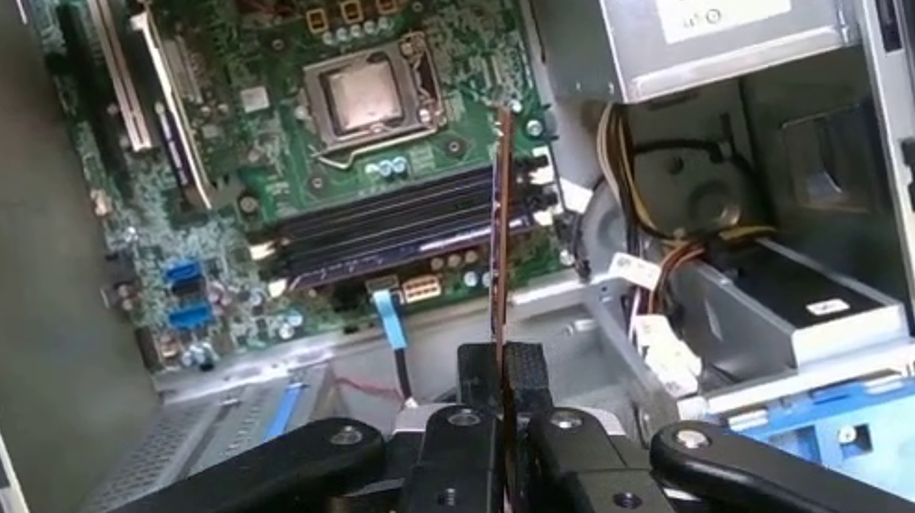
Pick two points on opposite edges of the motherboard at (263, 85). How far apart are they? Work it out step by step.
Physical size ≈ 24.4 cm
Endpoints: (71, 135), (521, 20)
Size in the image = sqrt((521 - 71)^2 + (135 - 20)^2) = 464 px
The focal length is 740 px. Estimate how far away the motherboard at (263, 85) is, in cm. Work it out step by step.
Distance = focal length * physical size / size in the image = 740 * 24.4 / 464 = 38.9 cm
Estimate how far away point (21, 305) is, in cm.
31.3
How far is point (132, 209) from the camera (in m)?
0.391
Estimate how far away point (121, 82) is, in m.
0.370
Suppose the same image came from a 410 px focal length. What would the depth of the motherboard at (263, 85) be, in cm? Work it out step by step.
Distance = focal length * physical size / size in the image = 410 * 24.4 / 464 = 21.6 cm
